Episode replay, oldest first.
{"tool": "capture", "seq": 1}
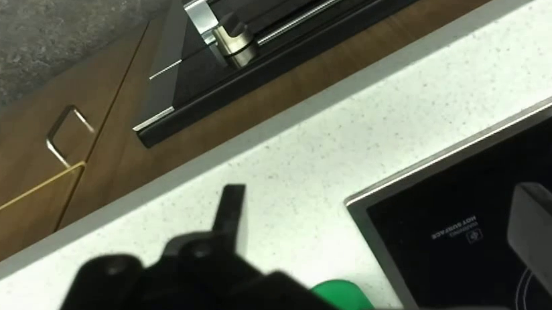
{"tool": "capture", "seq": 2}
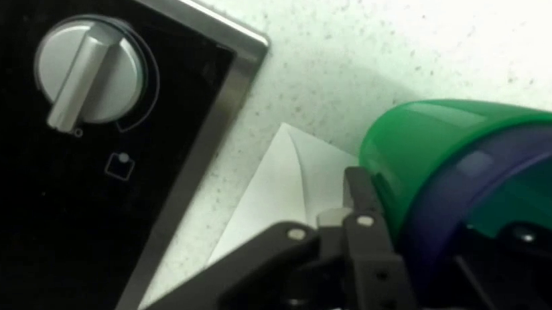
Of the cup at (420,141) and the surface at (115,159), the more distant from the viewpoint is the surface at (115,159).
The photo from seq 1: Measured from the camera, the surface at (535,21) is 290 mm away.
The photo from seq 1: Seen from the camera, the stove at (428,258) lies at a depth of 374 mm.
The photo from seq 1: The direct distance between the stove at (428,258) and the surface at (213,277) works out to 301 mm.
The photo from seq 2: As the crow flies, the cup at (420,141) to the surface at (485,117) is 20 mm.
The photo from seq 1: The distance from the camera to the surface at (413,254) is 370 mm.
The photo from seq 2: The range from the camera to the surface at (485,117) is 139 mm.
